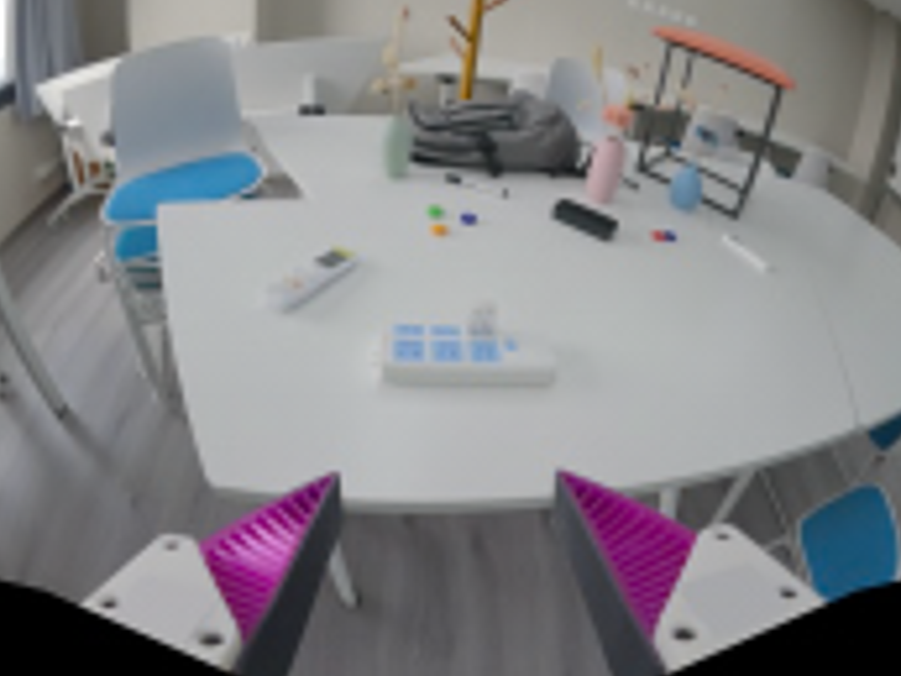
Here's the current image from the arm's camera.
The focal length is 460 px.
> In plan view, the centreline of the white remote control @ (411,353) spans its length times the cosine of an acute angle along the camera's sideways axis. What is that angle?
3°
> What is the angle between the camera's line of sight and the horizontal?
42°
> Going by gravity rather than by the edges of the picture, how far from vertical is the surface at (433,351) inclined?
89°
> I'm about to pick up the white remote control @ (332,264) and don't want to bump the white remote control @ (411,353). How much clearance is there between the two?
0.151 metres
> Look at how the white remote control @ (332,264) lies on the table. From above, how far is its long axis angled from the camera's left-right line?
60°
